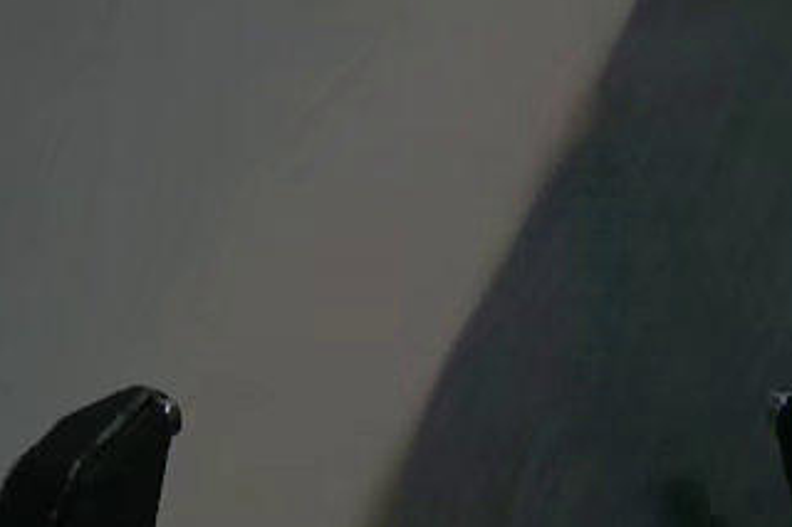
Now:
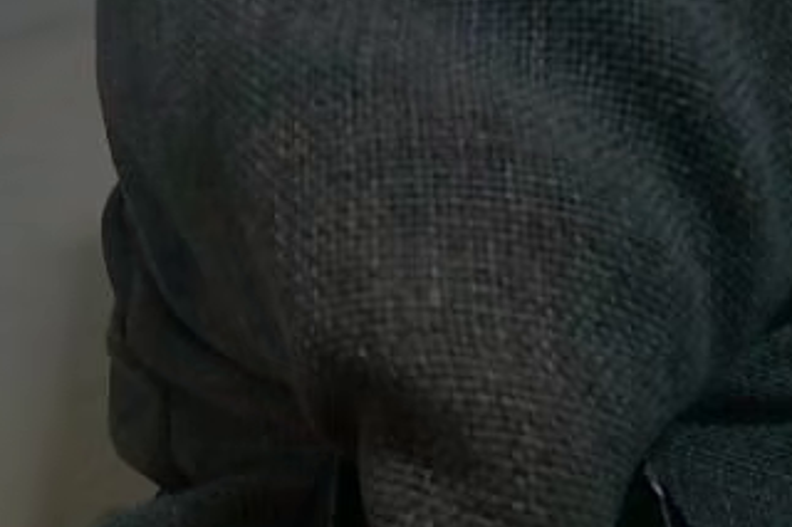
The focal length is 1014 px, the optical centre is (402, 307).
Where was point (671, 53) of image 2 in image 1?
out of view
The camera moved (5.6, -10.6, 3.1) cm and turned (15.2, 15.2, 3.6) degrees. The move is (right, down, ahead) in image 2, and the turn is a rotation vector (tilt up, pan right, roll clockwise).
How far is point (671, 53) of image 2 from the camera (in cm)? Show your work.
In image 1: out of view, so can't triangulate
Estimated depth ≈ 8.1 cm
